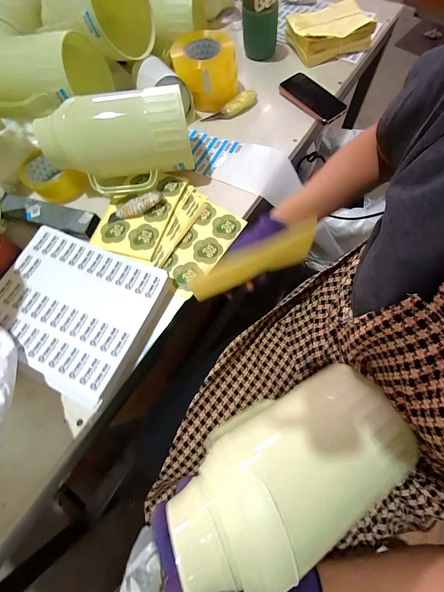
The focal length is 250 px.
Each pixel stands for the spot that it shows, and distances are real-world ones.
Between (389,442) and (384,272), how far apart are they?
0.174 m

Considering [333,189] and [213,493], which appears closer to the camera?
[213,493]

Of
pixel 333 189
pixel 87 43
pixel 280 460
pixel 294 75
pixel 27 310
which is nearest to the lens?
pixel 280 460

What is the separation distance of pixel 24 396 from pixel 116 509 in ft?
2.324

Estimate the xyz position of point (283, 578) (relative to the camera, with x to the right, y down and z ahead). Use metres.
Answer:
(0.054, 0.232, 0.217)

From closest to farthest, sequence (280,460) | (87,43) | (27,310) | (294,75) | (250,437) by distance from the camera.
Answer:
(280,460) → (250,437) → (27,310) → (87,43) → (294,75)

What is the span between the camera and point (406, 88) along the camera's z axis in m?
0.227

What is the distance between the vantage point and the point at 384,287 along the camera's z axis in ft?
0.714

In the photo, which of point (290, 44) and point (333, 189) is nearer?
point (333, 189)

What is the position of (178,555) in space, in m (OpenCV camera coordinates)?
(-0.032, 0.212, 0.226)

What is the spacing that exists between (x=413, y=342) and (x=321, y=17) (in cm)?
82.4

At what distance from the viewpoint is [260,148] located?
493 mm

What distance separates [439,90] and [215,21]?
2.594ft

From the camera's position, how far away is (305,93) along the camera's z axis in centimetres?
54.0

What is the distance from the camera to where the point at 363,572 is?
0.870 ft

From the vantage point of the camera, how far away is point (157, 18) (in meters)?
0.505

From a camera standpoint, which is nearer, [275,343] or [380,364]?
[380,364]

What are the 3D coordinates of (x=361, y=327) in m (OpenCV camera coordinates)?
(0.150, 0.033, 0.250)

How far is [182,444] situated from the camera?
37.5 cm

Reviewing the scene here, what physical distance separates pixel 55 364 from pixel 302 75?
0.772 metres

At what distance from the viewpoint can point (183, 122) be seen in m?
0.406

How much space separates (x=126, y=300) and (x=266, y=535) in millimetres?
334

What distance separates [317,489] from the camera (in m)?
0.231
